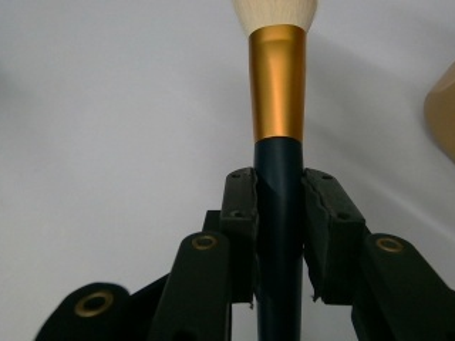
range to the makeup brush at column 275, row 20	9.2 centimeters
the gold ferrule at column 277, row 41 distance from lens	9.2 centimeters
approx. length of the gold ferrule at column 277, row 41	3.3 centimeters
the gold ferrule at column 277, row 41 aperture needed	1.7 centimeters
